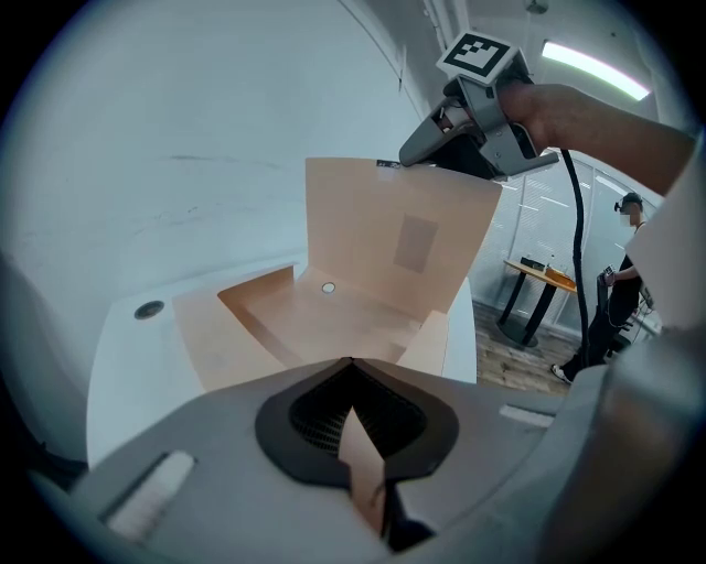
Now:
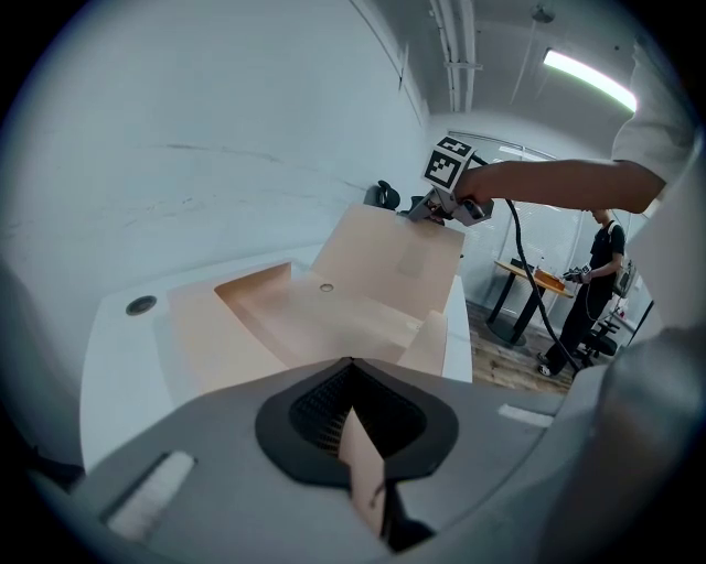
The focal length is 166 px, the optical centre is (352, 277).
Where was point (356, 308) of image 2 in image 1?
[357, 312]
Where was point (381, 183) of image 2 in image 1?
hidden
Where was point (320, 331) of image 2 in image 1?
[318, 334]
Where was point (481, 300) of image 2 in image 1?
[492, 301]
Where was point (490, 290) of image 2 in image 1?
[500, 290]
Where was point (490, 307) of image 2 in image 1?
[501, 308]
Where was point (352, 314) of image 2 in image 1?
[352, 318]
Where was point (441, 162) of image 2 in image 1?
moved
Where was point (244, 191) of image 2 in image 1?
[246, 198]
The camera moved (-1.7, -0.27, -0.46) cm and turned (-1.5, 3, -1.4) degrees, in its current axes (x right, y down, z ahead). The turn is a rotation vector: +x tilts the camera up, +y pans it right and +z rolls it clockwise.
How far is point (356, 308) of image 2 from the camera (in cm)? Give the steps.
Match in image 1: (357, 312)
Lens distortion: small
Without the rotation = (357, 312) rotated by (1.5, -3, 1.4) degrees = (348, 307)
Parallax in x = 348 − 356 = -8 px, too small to triangulate
Estimated depth ≈ 31.4 cm
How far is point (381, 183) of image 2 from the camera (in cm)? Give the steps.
Match in image 1: hidden, so can't triangulate
Estimated depth ≈ 101.7 cm
